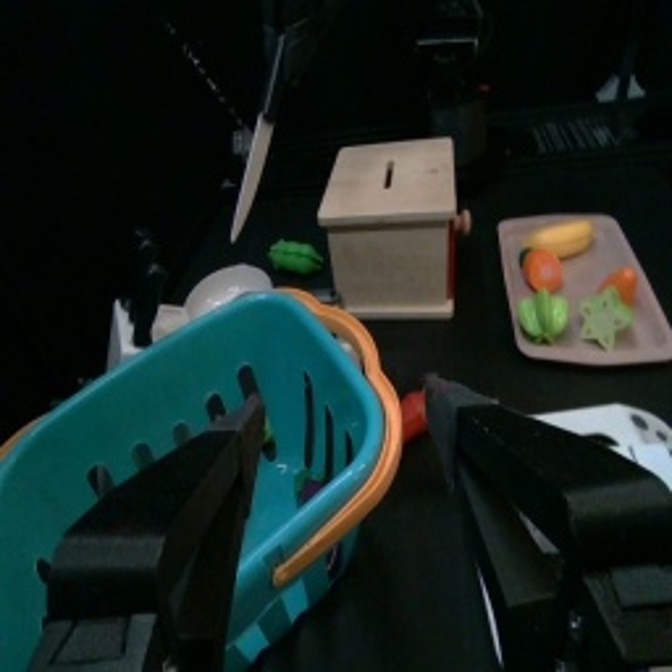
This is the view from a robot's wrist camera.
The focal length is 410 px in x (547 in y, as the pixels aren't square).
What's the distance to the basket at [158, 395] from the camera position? 32.2 centimeters
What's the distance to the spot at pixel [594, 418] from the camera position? 33.3 centimeters
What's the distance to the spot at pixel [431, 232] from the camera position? 43.0 centimeters
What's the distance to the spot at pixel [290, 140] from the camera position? 87.4 centimeters
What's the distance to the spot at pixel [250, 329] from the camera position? 34.3 centimeters
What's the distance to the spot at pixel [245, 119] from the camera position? 89.2 centimeters
